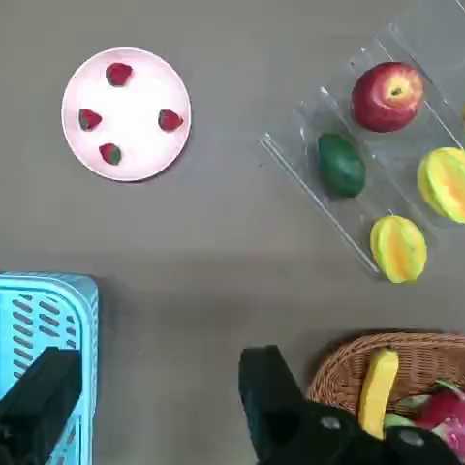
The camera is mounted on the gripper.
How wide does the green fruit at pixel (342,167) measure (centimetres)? approximately 6.1 cm
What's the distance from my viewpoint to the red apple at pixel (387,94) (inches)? approximately 17.0 in
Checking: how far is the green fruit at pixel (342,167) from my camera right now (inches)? approximately 20.4 in
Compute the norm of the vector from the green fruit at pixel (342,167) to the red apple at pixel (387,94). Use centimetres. approximately 11.1 cm
